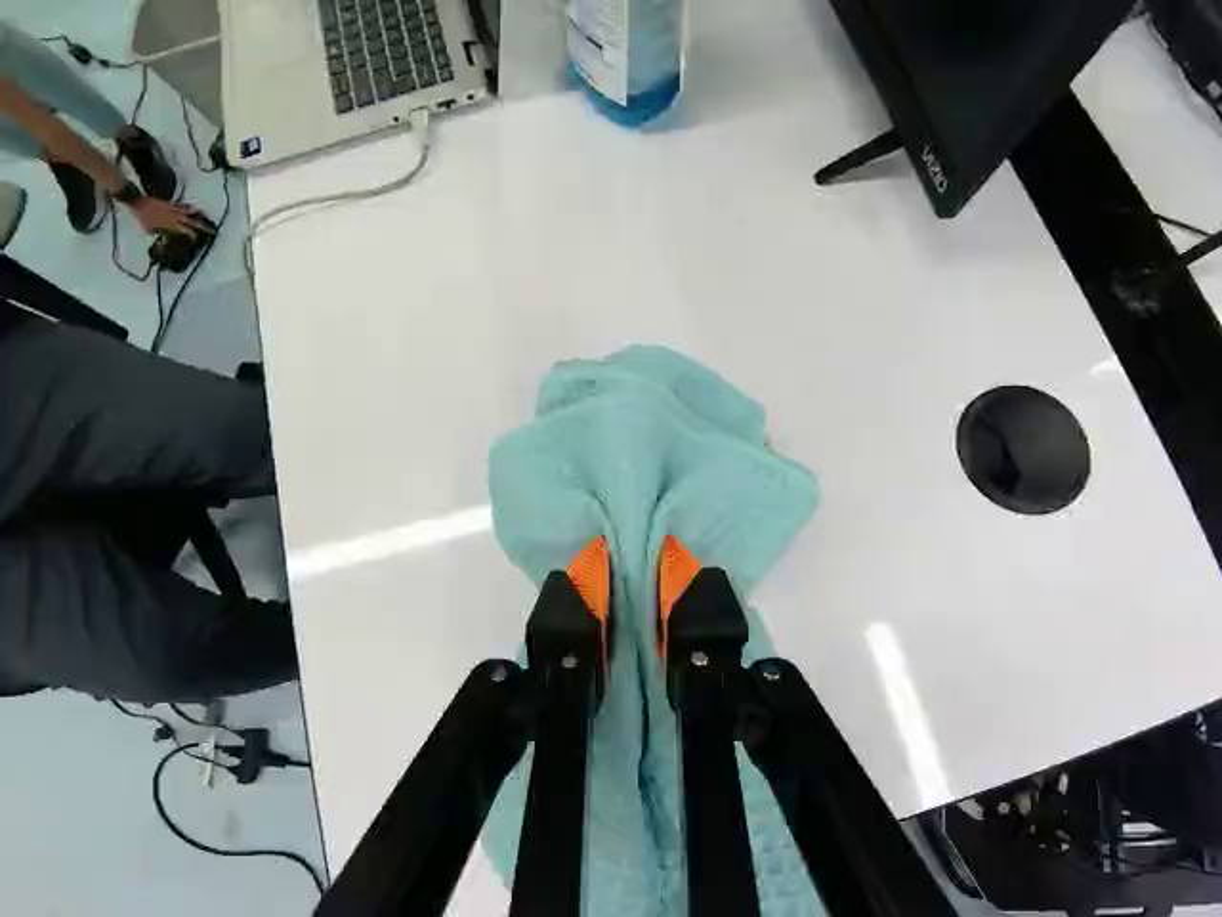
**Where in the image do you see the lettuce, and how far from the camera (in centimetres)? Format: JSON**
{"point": null, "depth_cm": null}

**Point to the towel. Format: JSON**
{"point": [657, 449]}

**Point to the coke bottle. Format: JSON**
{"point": null}

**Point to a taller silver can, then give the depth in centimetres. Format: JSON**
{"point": null, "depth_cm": null}

